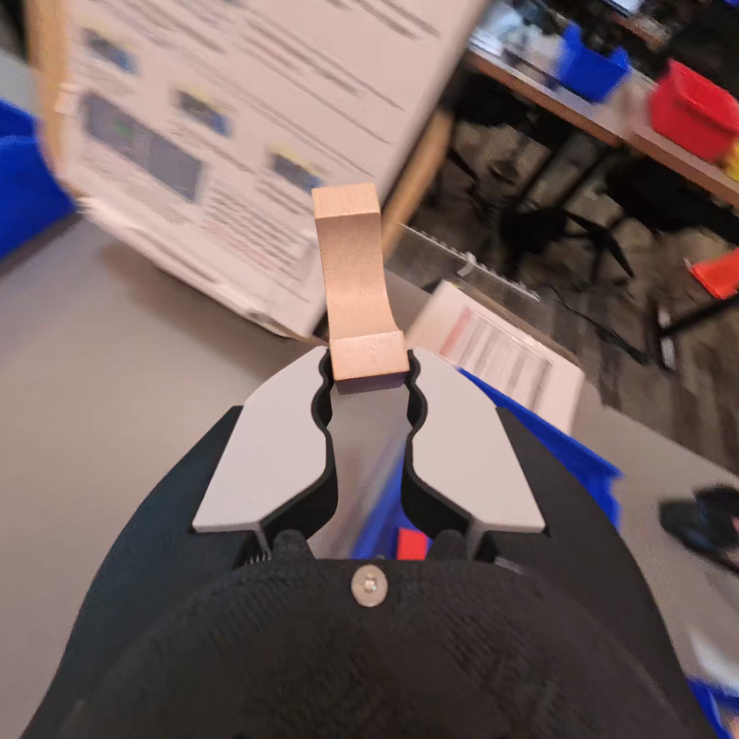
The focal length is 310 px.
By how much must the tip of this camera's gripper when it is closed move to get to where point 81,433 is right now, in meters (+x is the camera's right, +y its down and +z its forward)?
(-0.283, 0.070, 0.160)

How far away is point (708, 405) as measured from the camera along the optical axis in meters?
1.75

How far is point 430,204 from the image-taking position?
186.0 centimetres

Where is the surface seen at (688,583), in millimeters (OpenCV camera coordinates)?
(448, 300, 435)

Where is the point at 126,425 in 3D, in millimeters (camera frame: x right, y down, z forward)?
(-250, 58, 318)

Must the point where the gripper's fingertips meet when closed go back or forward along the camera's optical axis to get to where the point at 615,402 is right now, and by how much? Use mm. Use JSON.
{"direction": "forward", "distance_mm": 1410}

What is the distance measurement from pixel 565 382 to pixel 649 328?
2.02m

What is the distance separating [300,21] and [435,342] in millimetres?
360

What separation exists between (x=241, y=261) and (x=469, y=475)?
285mm

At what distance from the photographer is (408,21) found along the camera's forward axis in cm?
19.0

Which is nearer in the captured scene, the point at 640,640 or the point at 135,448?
the point at 640,640

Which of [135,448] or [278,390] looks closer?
[278,390]

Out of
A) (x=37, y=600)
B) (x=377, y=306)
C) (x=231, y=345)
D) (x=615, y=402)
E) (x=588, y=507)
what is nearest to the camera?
(x=588, y=507)

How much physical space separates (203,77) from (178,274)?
153 millimetres

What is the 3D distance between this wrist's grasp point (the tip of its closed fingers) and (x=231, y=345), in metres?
0.30

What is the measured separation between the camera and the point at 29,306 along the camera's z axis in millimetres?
342

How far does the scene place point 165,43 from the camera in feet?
0.76

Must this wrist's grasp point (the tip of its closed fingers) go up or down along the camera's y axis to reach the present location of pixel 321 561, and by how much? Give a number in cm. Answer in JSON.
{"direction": "down", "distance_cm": 4.0}

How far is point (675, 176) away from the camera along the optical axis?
47.50 inches

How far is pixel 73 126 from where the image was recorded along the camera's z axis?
277mm

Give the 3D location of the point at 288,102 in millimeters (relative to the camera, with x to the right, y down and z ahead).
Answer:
(-59, -195, 226)

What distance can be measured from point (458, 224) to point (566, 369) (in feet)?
5.26

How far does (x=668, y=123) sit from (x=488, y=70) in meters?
0.66

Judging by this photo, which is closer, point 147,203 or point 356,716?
point 356,716

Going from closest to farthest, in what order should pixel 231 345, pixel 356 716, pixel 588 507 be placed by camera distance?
pixel 356 716 < pixel 588 507 < pixel 231 345

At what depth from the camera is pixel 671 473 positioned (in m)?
0.52

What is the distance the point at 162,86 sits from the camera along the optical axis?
0.803 feet
